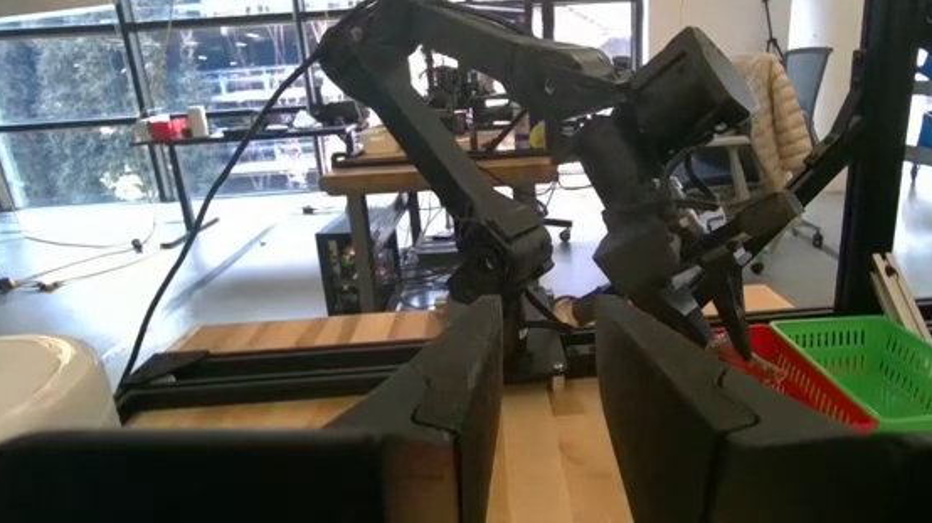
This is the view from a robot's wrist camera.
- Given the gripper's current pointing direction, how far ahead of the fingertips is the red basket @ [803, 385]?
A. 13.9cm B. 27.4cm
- B.
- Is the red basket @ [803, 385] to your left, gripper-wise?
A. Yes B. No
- B.
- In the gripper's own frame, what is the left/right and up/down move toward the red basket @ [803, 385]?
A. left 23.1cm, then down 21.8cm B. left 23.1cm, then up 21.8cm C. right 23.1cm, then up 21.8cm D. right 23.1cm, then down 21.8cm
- D.
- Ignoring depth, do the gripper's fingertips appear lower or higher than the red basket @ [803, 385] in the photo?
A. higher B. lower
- A.
